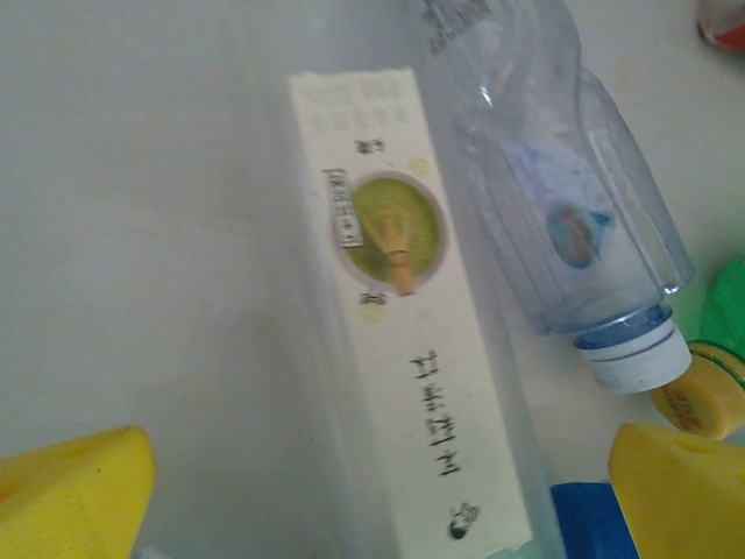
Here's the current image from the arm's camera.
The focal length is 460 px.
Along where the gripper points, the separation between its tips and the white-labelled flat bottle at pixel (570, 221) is 2.5in.
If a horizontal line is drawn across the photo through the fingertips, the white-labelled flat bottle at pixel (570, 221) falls above it.
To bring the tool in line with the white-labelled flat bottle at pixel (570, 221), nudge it right.
